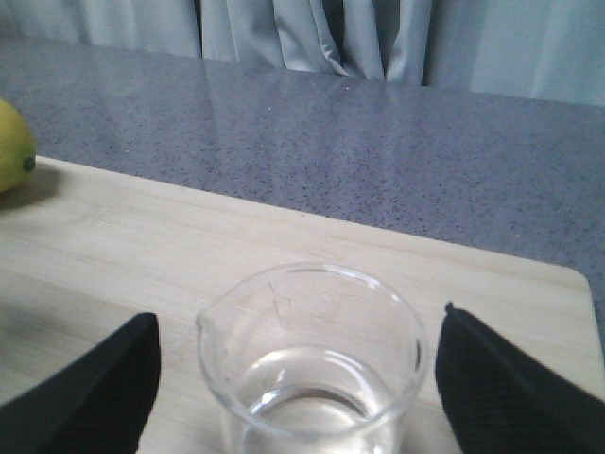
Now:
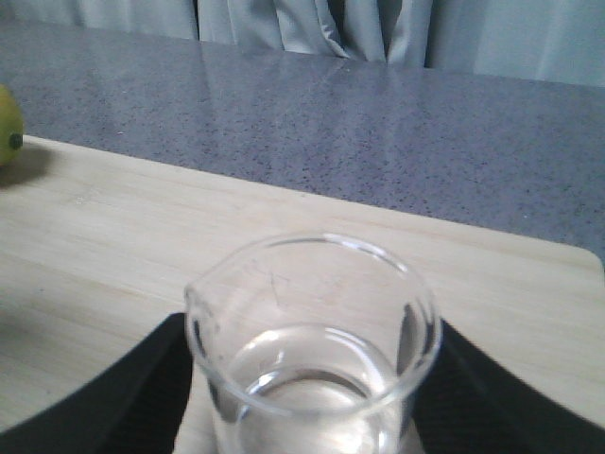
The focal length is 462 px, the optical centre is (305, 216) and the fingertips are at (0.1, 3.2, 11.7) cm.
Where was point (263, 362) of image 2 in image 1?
[266, 381]
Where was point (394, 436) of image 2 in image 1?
[388, 449]
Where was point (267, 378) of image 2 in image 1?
[269, 396]
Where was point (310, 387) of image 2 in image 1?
[310, 404]
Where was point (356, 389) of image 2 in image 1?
[353, 406]
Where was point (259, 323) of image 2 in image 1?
[263, 342]
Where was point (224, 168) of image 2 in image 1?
[227, 187]
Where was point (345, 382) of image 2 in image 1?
[342, 399]
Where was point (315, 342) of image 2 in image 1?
[314, 363]
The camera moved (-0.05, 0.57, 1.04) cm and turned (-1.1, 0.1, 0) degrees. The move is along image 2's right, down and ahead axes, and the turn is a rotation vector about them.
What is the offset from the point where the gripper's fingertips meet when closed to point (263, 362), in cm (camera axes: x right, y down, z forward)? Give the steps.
In image 1: (266, 381)
Lens distortion: small
Without the rotation = (266, 381) rotated by (1.1, -0.1, 0) degrees = (265, 371)
Parallax in y = 371 - 362 = 9 px, too small to triangulate
Depth by eye ≈ 12.3 cm
Right of the camera = (x - centre x) * depth / focal length = (263 - 305) * 12.3 / 462 = -1.1 cm
Down from the camera = (y - centre y) * depth / focal length = (362 - 216) * 12.3 / 462 = 3.9 cm
From the fingertips = (right, down, depth) - fingertips = (-1.1, 3.9, 12.3) - (0.1, 3.2, 11.7) = (-1.2, 0.7, 0.6) cm
Between the fingers? yes
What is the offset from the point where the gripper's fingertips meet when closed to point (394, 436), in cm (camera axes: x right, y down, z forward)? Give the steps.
In image 1: (388, 449)
Lens distortion: small
Without the rotation = (388, 449) rotated by (1.1, -0.1, 0) degrees = (386, 438)
Parallax in x = 386 - 394 = -8 px, too small to triangulate
Depth by eye ≈ 11.2 cm
Right of the camera = (x - centre x) * depth / focal length = (394 - 305) * 11.2 / 462 = 2.2 cm
Down from the camera = (y - centre y) * depth / focal length = (436 - 216) * 11.2 / 462 = 5.3 cm
From the fingertips = (right, down, depth) - fingertips = (2.2, 5.3, 11.2) - (0.1, 3.2, 11.7) = (2.1, 2.1, -0.5) cm
Between the fingers? no
